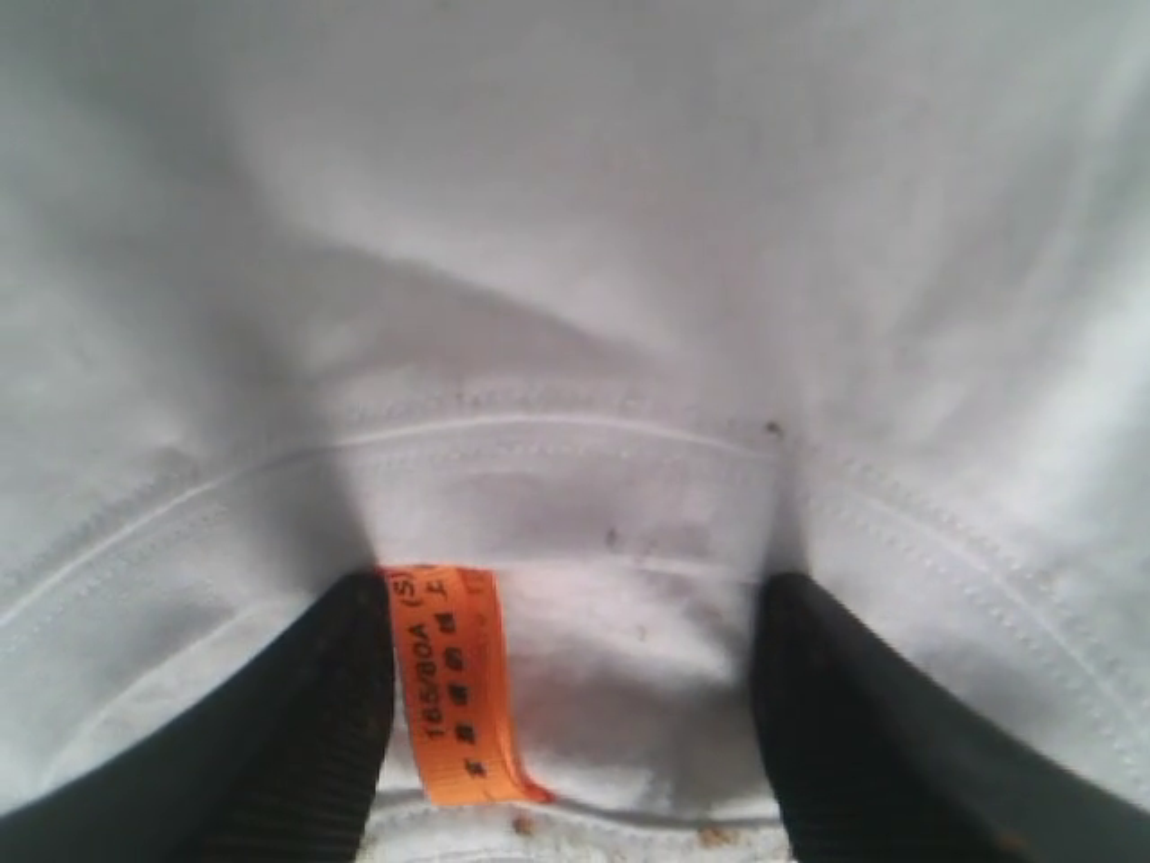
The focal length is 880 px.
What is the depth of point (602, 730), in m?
0.11
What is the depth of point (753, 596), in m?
0.11
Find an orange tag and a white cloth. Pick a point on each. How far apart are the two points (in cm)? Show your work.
Orange tag: at (444, 606), depth: about 10.6 cm
White cloth: at (450, 279), depth: about 9.9 cm
Offset across the image: about 3.8 cm
Depth offset = 10.6 - 9.9 = 0.7 cm
Straight-line distance = sqrt(offset across the image^2 + depth offset^2) = sqrt(3.8^2 + 0.7^2) = 3.9 cm
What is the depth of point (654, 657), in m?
0.11
